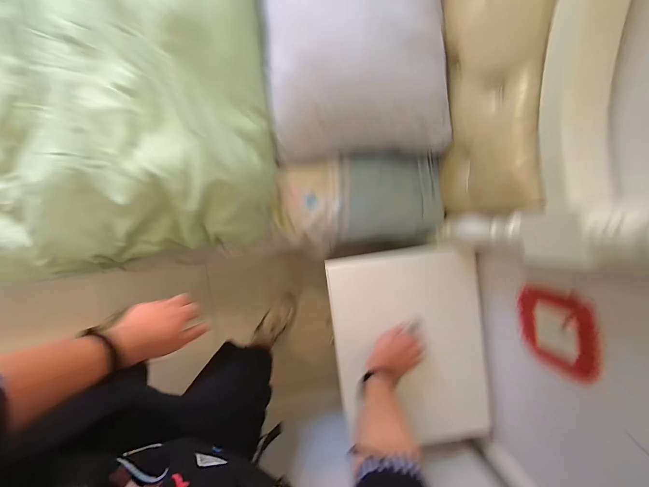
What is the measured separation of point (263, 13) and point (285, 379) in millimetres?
1038

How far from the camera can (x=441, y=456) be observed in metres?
0.810

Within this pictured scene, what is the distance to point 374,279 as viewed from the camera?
36.01 inches

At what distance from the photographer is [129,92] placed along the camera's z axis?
577 mm

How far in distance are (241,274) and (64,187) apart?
773mm

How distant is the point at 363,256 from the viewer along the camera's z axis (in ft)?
3.084

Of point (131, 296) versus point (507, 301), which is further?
point (131, 296)

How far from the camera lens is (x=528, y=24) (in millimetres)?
448

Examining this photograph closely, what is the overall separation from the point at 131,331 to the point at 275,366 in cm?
67.3

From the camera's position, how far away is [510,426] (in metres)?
0.783

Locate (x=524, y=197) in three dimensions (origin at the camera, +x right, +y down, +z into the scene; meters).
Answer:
(0.347, -0.079, 0.504)

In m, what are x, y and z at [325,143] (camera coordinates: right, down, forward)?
(0.003, -0.226, 0.655)

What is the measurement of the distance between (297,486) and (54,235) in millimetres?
927

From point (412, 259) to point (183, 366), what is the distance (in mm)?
1011

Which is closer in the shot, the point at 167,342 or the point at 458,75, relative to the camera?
the point at 167,342

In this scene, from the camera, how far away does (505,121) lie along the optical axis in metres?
0.510

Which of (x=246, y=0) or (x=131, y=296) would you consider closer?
(x=246, y=0)

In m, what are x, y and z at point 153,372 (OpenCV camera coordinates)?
(-0.654, 0.494, 1.109)

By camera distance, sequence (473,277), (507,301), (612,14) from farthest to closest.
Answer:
(473,277), (507,301), (612,14)

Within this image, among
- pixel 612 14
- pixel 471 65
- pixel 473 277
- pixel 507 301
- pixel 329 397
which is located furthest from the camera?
pixel 329 397

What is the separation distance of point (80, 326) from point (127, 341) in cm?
42.0

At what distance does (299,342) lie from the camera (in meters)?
1.205

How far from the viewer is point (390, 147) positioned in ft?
2.161
